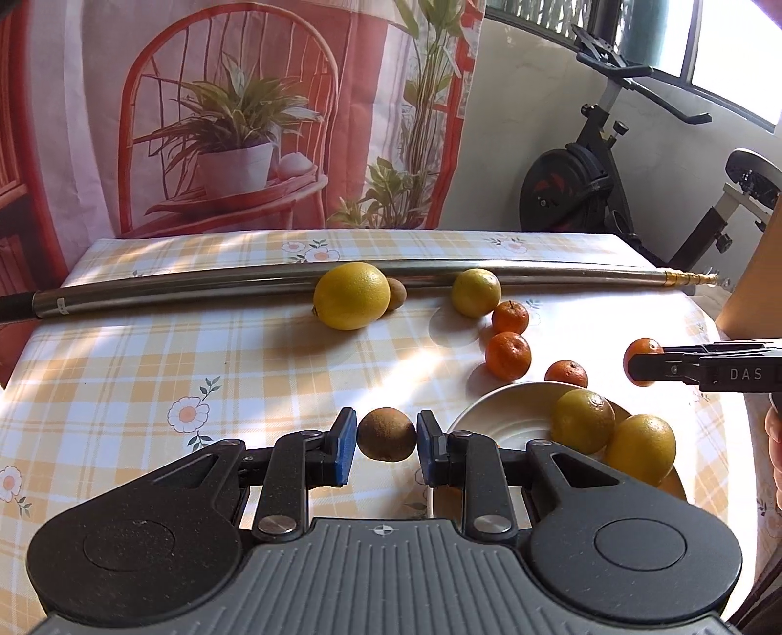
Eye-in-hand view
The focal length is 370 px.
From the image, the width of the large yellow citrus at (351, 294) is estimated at 6.2cm.
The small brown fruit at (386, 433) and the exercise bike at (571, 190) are 130.6cm apart.
